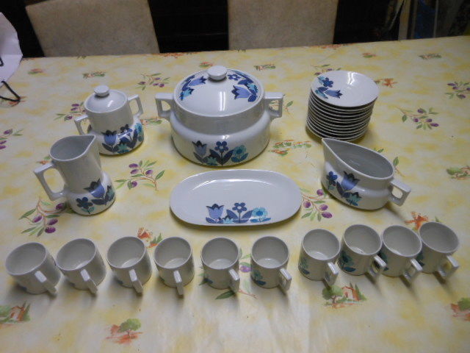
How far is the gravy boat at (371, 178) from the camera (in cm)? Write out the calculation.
Endpoints: (323, 163), (410, 192)
True span ≈ 17.3 cm
Apparent span = √((410 - 323)² + (192 - 163)²) = 92 px
Focal length ≈ 340 px
Depth = focal length × true span / apparent span = 340 × 17.3 / 92 = 63.9 cm
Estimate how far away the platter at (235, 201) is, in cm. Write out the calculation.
Endpoints: (170, 198), (302, 198)
True span ≈ 25.0 cm
Apparent span = 302 - 170 = 132 px
Depth = focal length × true span / apparent span = 340 × 25.0 / 132 = 64.4 cm
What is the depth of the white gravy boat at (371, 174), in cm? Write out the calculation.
Endpoints: (324, 161), (410, 191)
True span ≈ 17.4 cm
Apparent span = √((410 - 324)² + (191 - 161)²) = 91 px
Depth = focal length × true span / apparent span = 340 × 17.4 / 91 = 65.0 cm
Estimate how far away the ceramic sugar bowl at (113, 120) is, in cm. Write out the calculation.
Endpoints: (74, 121), (141, 121)
True span ≈ 15.0 cm
Apparent span = 141 - 74 = 67 px
Depth = focal length × true span / apparent span = 340 × 15.0 / 67 = 76.1 cm
